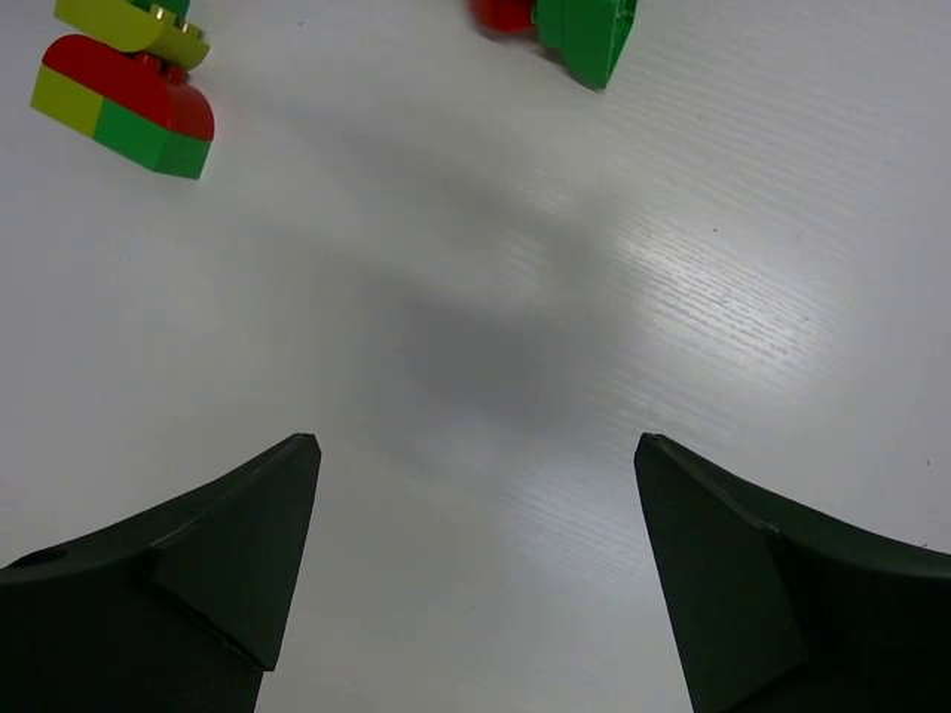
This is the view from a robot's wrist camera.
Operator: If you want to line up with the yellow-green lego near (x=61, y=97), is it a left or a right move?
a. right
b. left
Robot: b
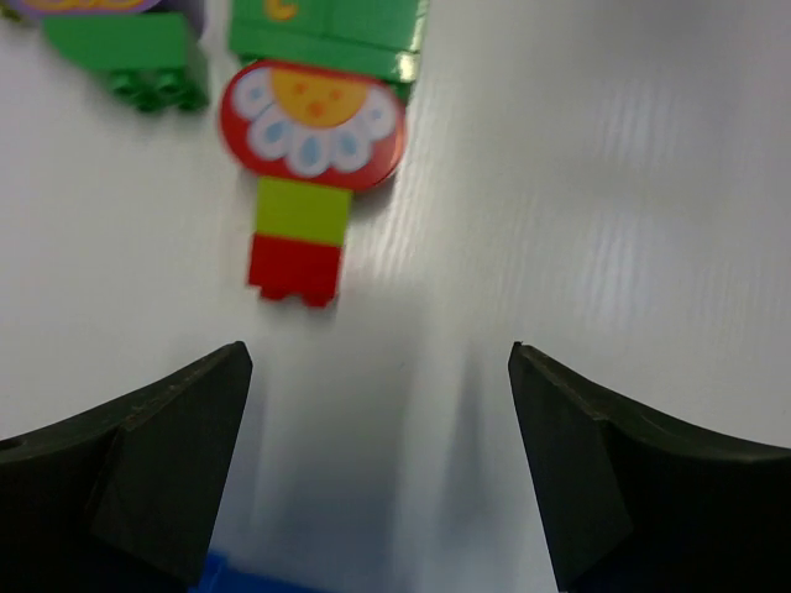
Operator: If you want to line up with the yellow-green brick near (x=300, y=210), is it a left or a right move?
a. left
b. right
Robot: a
